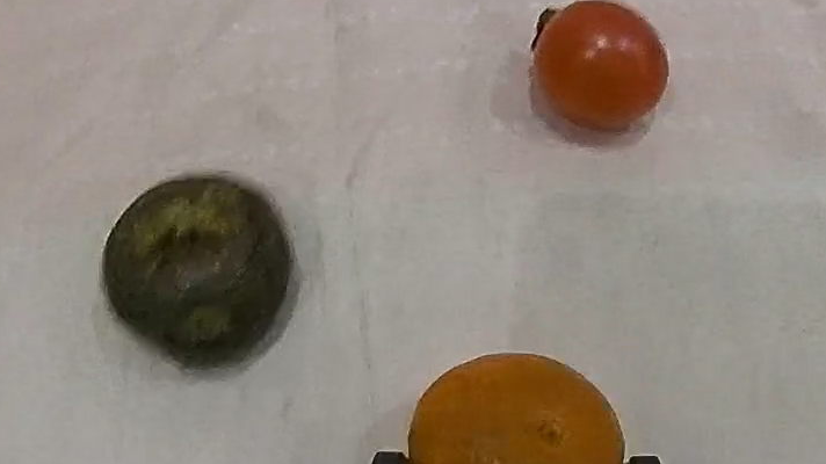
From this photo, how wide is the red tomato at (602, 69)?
around 1.2 in
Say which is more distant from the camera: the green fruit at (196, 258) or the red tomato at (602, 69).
the red tomato
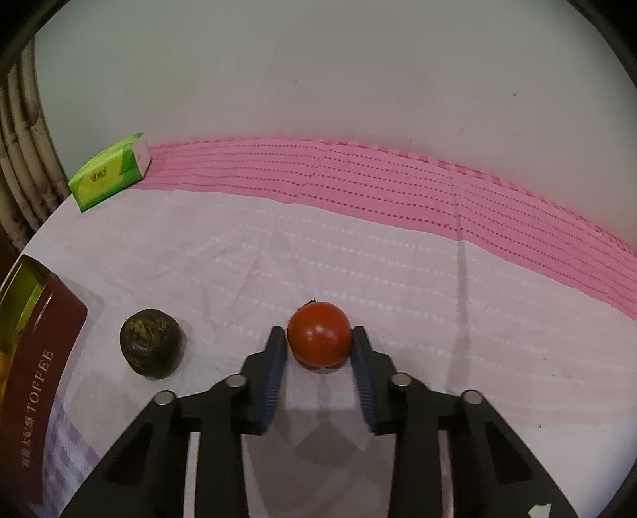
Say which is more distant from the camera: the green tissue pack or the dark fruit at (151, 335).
the green tissue pack
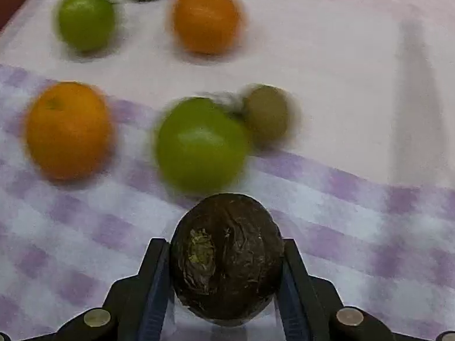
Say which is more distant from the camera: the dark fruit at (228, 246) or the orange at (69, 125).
the orange
